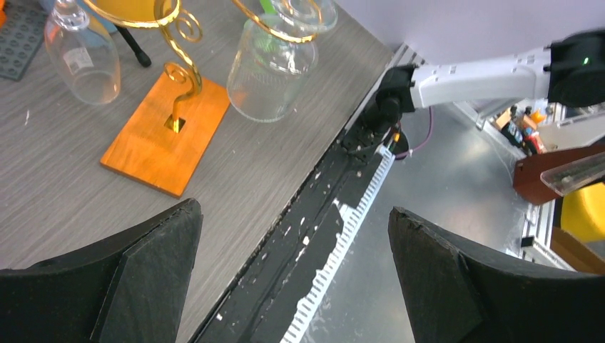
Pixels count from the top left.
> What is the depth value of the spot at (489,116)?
83.6 cm
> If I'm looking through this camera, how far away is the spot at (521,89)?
45.9 cm
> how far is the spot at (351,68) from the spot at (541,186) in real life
54.2 cm
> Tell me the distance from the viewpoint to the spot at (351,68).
72.1 cm
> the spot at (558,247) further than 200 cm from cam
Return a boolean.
false
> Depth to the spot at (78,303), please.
6.6 cm
